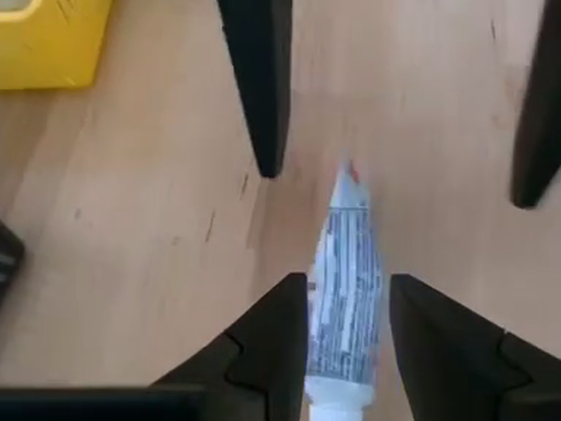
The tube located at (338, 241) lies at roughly 12.8 cm from the camera.
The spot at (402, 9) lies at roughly 21.2 cm from the camera.
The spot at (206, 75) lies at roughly 21.5 cm from the camera.
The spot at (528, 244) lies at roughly 16.4 cm from the camera.
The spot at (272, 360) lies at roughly 6.7 cm from the camera.
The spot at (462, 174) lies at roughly 17.8 cm from the camera.
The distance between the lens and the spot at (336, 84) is 20.3 cm.
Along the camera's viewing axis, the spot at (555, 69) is 9.1 cm out.
